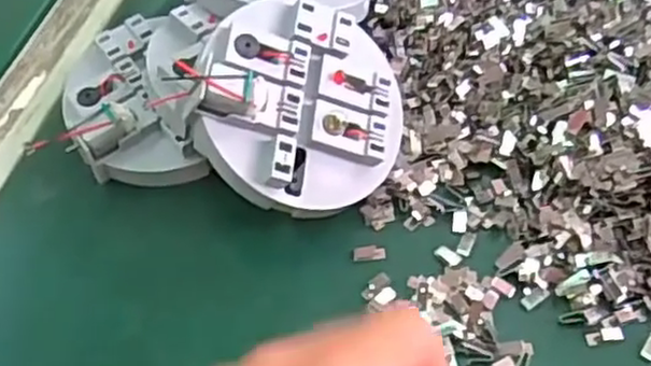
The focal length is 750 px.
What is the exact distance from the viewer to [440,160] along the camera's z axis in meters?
0.378

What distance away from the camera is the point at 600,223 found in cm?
34.5

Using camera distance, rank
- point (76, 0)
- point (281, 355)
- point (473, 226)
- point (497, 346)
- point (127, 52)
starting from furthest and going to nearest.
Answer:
1. point (76, 0)
2. point (127, 52)
3. point (473, 226)
4. point (497, 346)
5. point (281, 355)

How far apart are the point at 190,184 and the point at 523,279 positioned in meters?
0.168

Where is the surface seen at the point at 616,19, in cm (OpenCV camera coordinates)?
(15.4, -8.6, 40.6)

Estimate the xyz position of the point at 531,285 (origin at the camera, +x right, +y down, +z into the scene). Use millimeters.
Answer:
(91, 46, 338)

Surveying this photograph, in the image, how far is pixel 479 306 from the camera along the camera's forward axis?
33.2 centimetres

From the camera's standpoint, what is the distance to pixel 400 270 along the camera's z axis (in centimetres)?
34.6

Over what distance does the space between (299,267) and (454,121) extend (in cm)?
11.0

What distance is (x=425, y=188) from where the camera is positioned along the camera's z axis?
36.7 cm

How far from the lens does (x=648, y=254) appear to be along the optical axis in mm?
335

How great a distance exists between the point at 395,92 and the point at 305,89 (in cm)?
4.9

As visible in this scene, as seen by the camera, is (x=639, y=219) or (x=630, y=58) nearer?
(x=639, y=219)

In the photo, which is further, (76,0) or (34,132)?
(76,0)

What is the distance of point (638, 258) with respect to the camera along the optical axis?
33.6 centimetres

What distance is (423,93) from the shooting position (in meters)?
0.394

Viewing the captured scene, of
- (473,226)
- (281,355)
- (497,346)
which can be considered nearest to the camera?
(281,355)

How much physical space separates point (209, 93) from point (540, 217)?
16.3 centimetres

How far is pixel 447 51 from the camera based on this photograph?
40.5 cm

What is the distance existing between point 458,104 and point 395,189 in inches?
2.36

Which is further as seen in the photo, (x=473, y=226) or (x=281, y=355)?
(x=473, y=226)

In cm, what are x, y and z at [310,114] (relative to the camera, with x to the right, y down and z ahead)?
(-0.7, -3.1, 34.5)

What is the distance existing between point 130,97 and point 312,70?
0.327 ft
